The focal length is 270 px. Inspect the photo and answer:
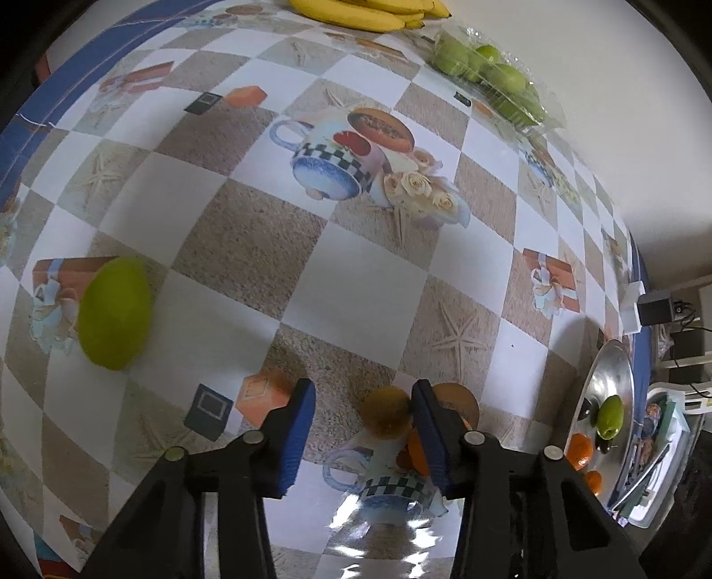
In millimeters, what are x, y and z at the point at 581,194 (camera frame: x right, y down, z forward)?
(318, -171, 270)

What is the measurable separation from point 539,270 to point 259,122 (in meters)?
0.248

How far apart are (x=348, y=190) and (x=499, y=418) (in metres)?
0.184

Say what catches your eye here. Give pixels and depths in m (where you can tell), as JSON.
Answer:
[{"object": "orange", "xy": [416, 451]}, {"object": "green mango", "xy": [115, 312]}, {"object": "small brown fruit", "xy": [386, 411], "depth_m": 0.125}]

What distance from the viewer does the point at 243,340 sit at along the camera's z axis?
0.409ft

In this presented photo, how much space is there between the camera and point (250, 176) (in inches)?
5.34

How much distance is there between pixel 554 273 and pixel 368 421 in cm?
21.5

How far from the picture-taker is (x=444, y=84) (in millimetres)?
206

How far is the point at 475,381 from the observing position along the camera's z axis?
16.4cm

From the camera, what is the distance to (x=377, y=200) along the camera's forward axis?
0.158 meters

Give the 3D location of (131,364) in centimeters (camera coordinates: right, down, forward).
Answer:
(-11.9, 2.6, 10.3)

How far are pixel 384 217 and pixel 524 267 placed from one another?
12.7 centimetres

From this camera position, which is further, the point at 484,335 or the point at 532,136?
the point at 532,136

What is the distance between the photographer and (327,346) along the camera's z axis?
13.8 cm

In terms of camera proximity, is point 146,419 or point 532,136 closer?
point 146,419

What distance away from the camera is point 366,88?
0.561 ft

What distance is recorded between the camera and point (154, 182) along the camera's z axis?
0.116 meters

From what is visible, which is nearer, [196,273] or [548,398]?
[196,273]
